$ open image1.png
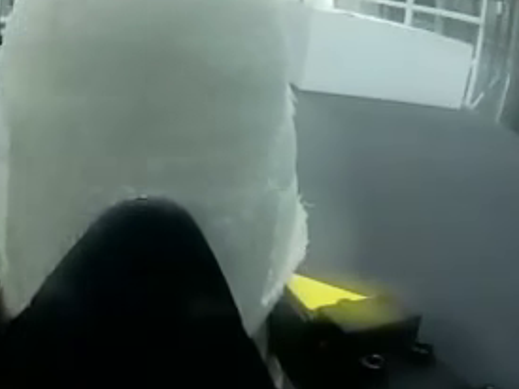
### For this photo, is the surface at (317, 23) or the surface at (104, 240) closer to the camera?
the surface at (104, 240)

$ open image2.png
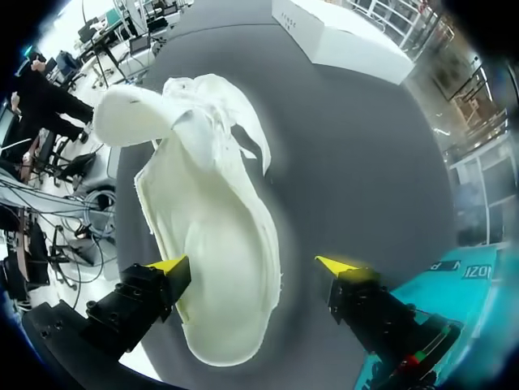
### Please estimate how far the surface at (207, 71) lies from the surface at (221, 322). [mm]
around 380 millimetres

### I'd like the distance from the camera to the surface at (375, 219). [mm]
around 189 millimetres

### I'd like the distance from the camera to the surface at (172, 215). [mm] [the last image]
around 156 millimetres

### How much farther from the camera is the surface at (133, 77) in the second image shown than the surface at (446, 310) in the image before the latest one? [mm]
993 millimetres

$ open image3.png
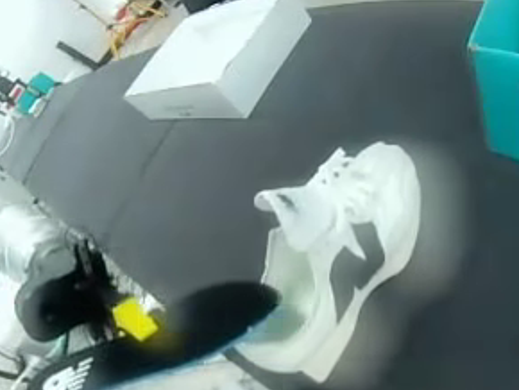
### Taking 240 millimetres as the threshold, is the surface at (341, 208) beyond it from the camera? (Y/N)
Y

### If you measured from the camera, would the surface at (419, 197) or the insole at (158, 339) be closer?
the insole at (158, 339)

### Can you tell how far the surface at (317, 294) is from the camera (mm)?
around 333 millimetres

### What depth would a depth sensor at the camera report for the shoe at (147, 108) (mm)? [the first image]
around 67 millimetres

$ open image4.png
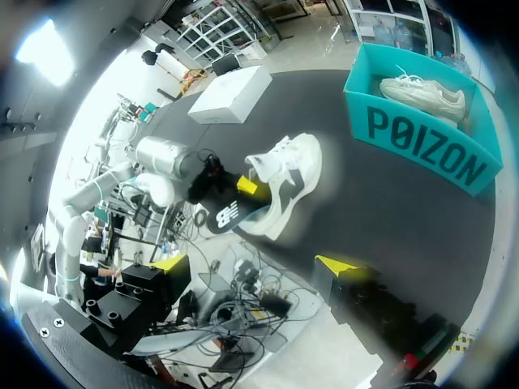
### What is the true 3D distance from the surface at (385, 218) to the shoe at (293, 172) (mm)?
around 232 millimetres

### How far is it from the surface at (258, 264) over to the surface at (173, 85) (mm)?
around 4987 millimetres

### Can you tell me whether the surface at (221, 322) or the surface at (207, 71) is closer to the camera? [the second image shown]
the surface at (221, 322)

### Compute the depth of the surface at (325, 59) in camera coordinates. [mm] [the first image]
around 457 millimetres

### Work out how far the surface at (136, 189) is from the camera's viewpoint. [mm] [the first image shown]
around 71 millimetres

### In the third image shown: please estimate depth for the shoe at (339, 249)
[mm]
around 351 millimetres

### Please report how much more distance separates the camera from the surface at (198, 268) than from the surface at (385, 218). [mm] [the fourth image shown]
around 1259 millimetres

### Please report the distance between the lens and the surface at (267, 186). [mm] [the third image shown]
around 574 millimetres

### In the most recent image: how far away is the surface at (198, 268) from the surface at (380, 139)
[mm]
around 1717 millimetres

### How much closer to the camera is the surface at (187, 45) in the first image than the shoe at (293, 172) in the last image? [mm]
298 millimetres

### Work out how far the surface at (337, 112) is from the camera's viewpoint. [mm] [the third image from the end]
around 225 millimetres

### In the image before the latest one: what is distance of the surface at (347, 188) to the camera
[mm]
around 380 millimetres

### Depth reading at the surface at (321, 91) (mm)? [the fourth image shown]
around 485 millimetres

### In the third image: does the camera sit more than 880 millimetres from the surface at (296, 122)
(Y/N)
N

